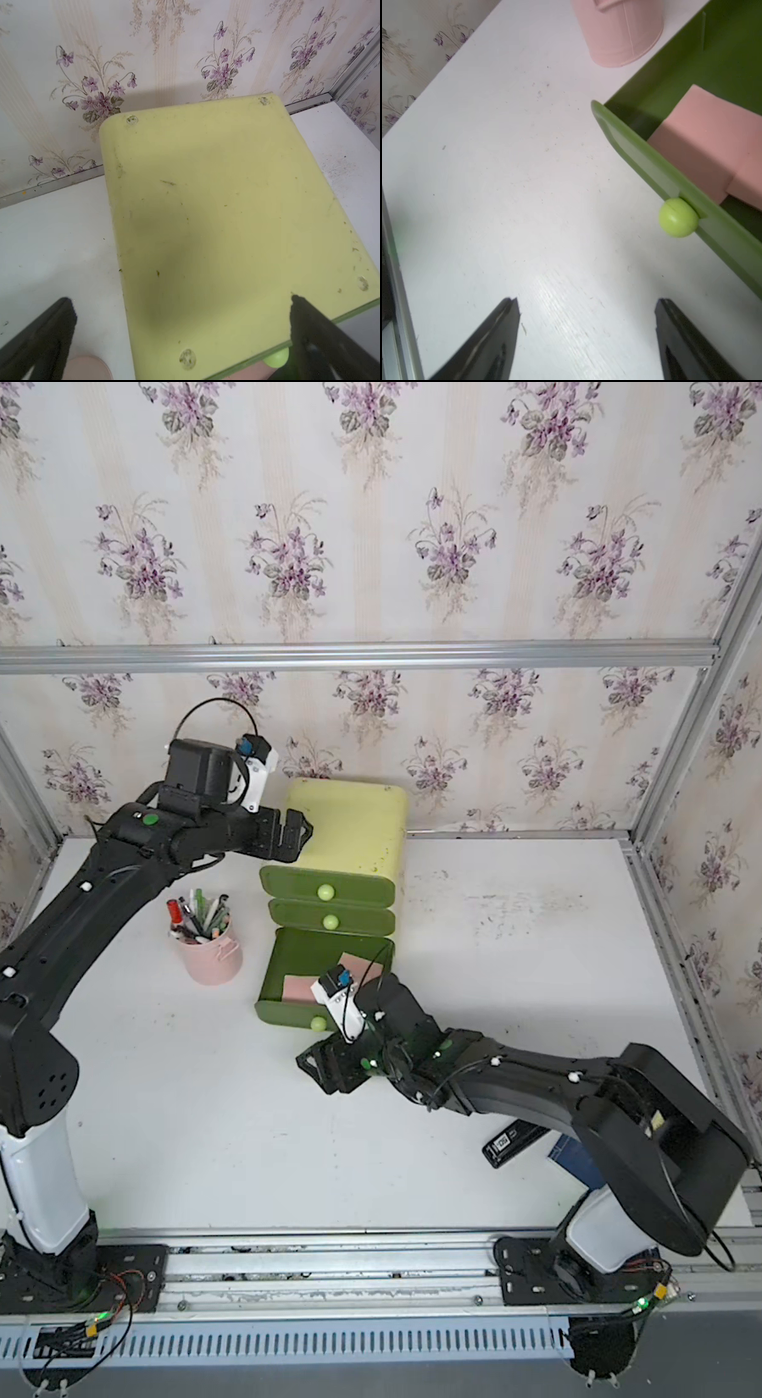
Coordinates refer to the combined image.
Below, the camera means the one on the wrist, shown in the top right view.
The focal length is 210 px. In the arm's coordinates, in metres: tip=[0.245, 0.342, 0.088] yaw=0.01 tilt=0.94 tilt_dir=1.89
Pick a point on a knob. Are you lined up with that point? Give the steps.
Knob: pixel (677, 216)
Where the gripper would land if lowered straight down: (624, 301)
Error right in the picture ≈ 0.045 m
Error up in the picture ≈ 0.046 m
Picture right, in the arm's axes = (cos(yaw), sin(yaw)) = (cos(0.01), sin(0.01)) = (1.000, 0.010)
Picture up, in the arm's axes = (-sin(yaw), cos(yaw)) = (-0.010, 1.000)
Move = error right × picture right + error up × picture up = 0.045 × (1.000, 0.010) + 0.046 × (-0.010, 1.000) = (0.045, 0.046) m
Goal = tip + move = (0.245, 0.342) + (0.045, 0.046) = (0.290, 0.388) m
Length of the move = √(0.045² + 0.046²) = 0.064 m
Lined up (within 0.02 m)? 0.064 ≥ 0.02, so no
